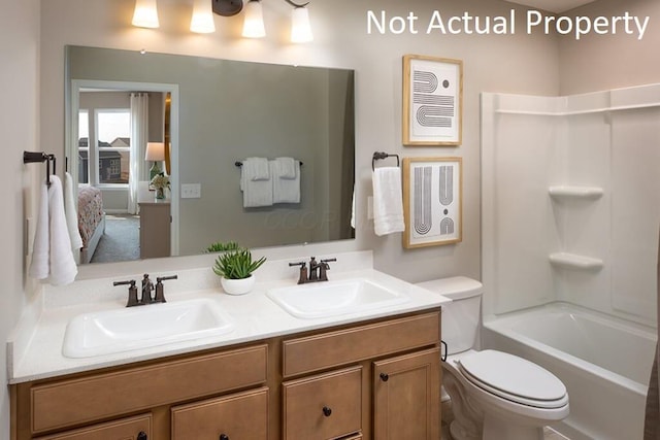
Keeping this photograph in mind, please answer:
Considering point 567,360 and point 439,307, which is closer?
point 439,307

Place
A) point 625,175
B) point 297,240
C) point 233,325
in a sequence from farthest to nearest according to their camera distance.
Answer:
point 625,175
point 297,240
point 233,325

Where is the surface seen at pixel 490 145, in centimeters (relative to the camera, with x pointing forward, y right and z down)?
(283, 101, -47)

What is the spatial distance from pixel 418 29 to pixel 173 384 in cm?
220

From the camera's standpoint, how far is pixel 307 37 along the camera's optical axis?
218 cm

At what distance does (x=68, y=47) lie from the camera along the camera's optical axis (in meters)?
1.77

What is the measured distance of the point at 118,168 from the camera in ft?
6.16

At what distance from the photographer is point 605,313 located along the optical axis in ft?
9.47

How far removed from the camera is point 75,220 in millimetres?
1759

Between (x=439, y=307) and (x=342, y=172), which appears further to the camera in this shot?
(x=342, y=172)

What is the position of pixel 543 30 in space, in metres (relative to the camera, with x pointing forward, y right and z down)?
(3.06, 1.45, -1.29)

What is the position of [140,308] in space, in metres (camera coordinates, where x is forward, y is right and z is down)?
(1.76, -0.74, 0.35)

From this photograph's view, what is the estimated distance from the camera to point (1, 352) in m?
1.15

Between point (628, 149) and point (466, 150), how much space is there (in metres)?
0.97

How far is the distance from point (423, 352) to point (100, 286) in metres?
1.37

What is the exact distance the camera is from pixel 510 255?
2965mm

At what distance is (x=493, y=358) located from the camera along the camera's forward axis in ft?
7.31

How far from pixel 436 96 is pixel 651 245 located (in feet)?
5.00

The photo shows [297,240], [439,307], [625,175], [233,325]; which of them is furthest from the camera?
[625,175]

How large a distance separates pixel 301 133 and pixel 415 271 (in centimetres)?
103

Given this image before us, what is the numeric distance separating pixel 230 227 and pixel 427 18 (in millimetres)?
1644

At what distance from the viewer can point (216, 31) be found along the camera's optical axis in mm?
2041

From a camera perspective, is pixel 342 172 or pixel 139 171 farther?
pixel 342 172
